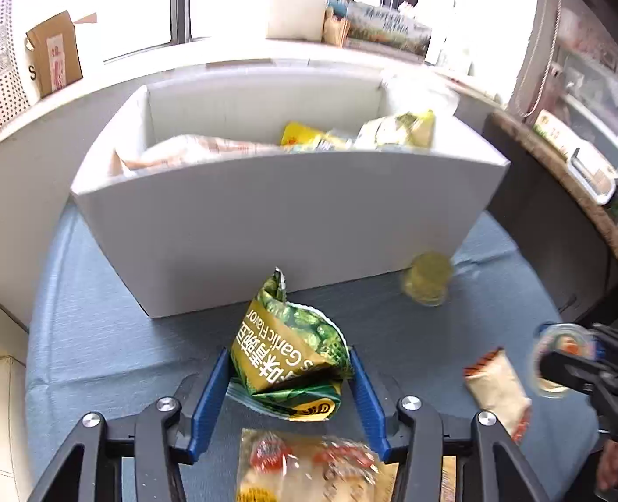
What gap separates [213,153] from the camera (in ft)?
0.566

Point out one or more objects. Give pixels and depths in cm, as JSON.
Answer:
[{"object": "blue desk", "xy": [109, 350], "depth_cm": 15.1}, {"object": "wrapped round cake", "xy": [307, 490], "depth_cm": 9.7}, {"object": "white box", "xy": [294, 215], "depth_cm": 14.4}, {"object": "green garlic-flavour pea packet", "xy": [290, 355], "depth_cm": 8.9}]

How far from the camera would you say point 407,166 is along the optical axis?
139mm

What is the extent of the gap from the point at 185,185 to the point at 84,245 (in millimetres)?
210

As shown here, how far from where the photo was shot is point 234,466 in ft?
0.389

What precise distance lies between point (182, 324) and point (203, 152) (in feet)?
0.402

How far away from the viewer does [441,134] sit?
232mm

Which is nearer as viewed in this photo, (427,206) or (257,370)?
(257,370)

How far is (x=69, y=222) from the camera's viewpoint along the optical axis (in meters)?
0.232

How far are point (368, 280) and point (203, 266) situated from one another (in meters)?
0.135

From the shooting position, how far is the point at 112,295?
181 mm

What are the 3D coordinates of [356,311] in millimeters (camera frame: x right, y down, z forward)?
(37, 46, 203)

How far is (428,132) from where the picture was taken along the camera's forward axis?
0.798 feet

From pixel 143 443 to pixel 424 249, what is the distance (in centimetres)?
22.7

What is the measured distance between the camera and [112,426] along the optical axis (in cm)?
5.5

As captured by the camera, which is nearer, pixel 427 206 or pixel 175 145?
pixel 175 145

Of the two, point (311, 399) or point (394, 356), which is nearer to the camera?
point (311, 399)

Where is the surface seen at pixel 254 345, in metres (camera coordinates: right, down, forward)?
(-0.021, 0.036, 0.097)
